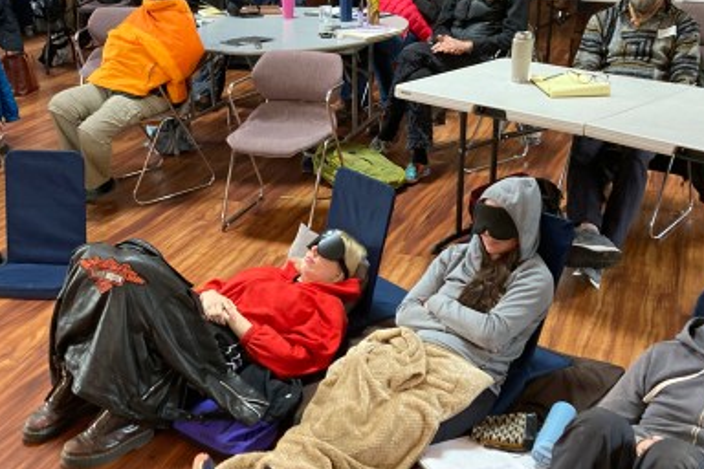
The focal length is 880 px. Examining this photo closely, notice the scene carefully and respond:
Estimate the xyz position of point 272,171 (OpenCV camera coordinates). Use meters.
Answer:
(-0.49, -0.39, 5.43)

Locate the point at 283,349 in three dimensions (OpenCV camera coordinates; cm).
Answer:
(-23, 38, 292)

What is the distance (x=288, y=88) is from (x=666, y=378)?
2.87 m

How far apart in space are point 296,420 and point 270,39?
9.77 feet

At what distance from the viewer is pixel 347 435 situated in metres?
2.55

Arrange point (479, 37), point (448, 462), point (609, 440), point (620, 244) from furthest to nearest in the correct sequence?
point (479, 37) > point (620, 244) > point (448, 462) > point (609, 440)

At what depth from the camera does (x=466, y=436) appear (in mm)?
2769

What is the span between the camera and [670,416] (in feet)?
7.60

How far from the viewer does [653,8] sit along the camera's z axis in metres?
4.12

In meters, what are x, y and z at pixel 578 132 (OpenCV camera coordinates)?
(0.86, -0.39, 3.42)

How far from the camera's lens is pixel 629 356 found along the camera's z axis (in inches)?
134

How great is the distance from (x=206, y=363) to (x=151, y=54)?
252 centimetres

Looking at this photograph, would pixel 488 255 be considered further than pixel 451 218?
No

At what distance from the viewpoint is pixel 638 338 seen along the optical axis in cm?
353

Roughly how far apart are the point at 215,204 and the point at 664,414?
3.08 m

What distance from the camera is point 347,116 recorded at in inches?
240

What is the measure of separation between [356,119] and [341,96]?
1.72ft

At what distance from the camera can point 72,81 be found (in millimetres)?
7572

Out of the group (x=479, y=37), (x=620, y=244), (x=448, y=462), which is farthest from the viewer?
(x=479, y=37)

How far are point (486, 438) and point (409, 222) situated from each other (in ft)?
6.67

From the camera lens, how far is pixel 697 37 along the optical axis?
4.15 m

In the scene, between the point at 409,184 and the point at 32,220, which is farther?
the point at 409,184

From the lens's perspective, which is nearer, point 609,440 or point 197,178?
point 609,440
